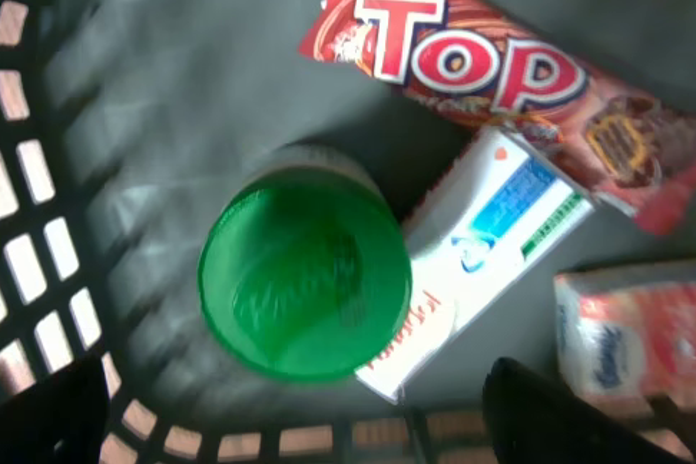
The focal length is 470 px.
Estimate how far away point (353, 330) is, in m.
0.141
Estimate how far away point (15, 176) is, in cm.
18.5
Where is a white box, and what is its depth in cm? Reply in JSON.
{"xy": [506, 205], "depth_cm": 18.3}
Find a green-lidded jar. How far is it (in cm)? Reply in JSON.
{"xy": [305, 272], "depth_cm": 13.5}
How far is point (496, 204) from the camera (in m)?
0.183
